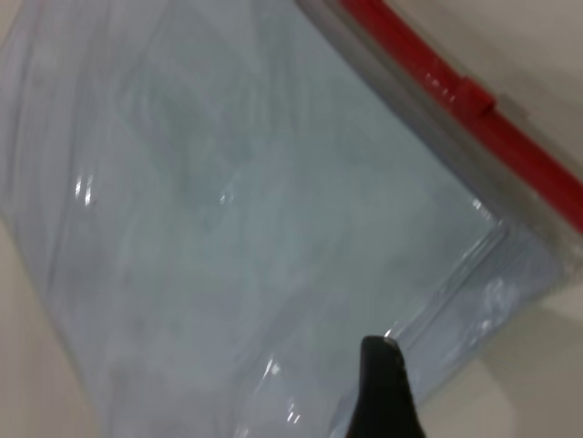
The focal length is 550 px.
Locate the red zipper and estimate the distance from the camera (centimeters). x=428, y=78, 18.7 cm
